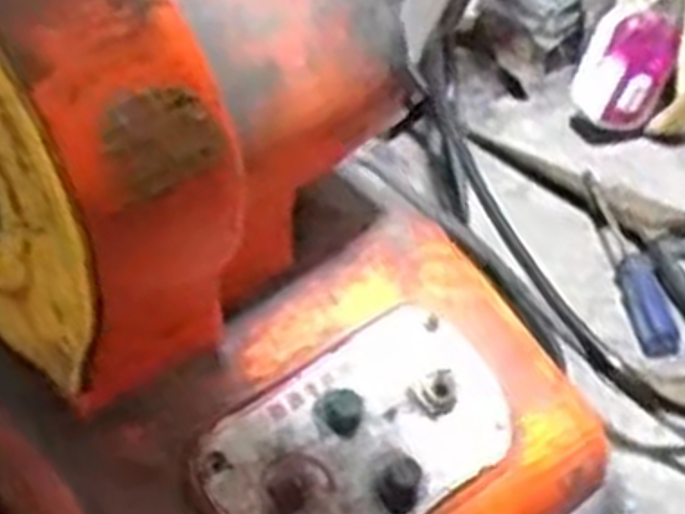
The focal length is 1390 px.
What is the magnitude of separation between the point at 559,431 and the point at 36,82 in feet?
0.744

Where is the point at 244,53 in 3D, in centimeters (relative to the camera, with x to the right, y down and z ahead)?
(-2.9, -6.1, 41.9)

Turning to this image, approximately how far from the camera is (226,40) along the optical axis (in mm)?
414

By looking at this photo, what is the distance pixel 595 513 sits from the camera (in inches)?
20.18

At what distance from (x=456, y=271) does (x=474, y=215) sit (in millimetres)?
133

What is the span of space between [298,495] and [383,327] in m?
0.072

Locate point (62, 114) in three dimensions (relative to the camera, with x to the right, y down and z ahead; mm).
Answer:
(-74, -38, 373)

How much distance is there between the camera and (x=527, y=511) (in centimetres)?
48.6

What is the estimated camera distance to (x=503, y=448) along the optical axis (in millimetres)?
487

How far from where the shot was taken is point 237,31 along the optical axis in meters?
0.416

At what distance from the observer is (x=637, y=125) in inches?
27.37

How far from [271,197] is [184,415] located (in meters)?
0.078

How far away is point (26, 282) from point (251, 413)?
0.286ft

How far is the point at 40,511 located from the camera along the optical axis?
0.484 metres

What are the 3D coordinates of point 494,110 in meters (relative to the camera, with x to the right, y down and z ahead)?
(0.080, -0.076, 0.725)

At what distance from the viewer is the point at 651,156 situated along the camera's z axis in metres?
0.696

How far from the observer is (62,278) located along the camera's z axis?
0.399 meters

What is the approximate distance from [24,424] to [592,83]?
34.6 centimetres
